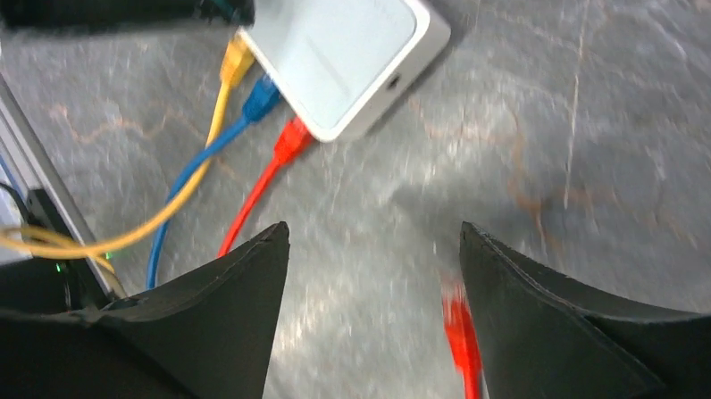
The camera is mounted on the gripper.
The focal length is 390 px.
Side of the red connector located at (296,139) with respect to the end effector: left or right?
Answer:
left
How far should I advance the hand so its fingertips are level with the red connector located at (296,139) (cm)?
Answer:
5.5 centimetres
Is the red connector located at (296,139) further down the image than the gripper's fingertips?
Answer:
no
